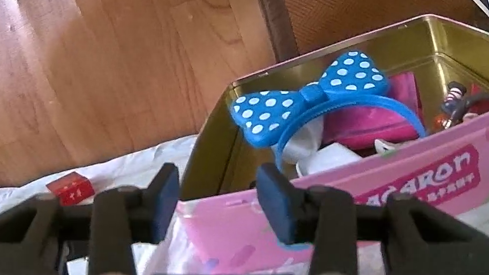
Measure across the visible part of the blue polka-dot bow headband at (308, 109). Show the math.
True size ≈ 14.5 cm
Opposite edges: (236, 124), (385, 94)
Size in the image = √((385 − 236)² + (124 − 94)²) = 152 px
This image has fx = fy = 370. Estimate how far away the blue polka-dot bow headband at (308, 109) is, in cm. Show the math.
Distance = focal length × true size ÷ size in the image = 370 × 14.5 ÷ 152 = 35.3 cm
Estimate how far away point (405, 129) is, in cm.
30.6
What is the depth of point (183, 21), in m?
0.55
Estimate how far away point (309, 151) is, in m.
0.35
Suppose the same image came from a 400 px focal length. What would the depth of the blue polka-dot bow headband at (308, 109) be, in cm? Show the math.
Distance = focal length × true size ÷ size in the image = 400 × 14.5 ÷ 152 = 38.2 cm
